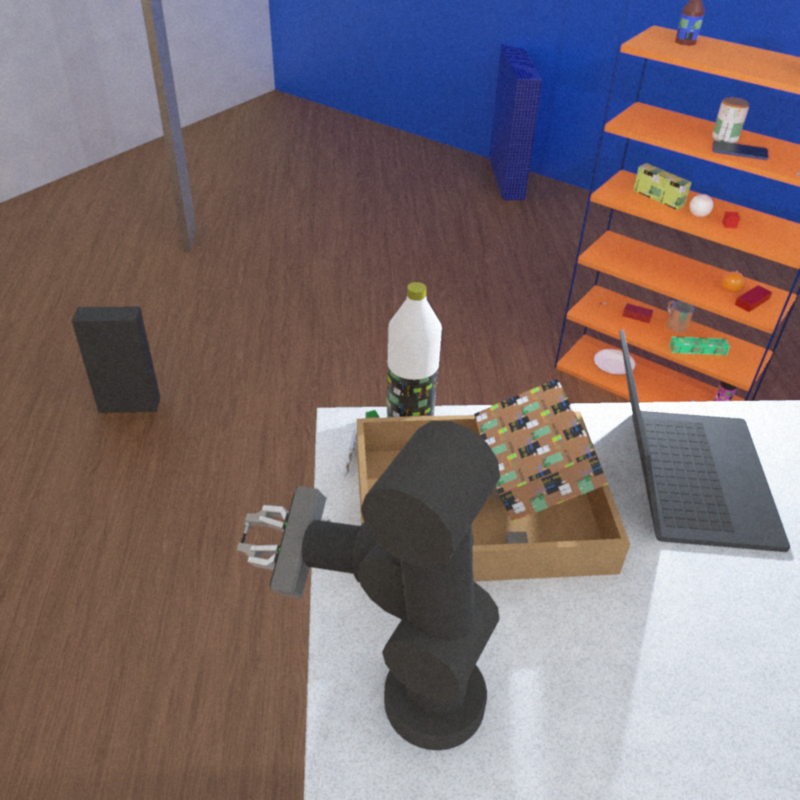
* **distance camera to the bottle at <413, 357> (m):** 1.33
* **the laptop at <704, 478> camera distance (m):** 1.40
* **nearest pick (the spot at pixel <755, 219>, the box at <539, 450>):** box at <539, 450>
* **depth reading for the spot at pixel <463, 710> (m):** 1.04
* **the spot at pixel <534, 552> range from camera (m):** 1.20
* **the spot at pixel <434, 42> depth estimate (m):** 4.17
* **distance between the bottle at <413, 357> and the box at <539, 450> (m):** 0.26
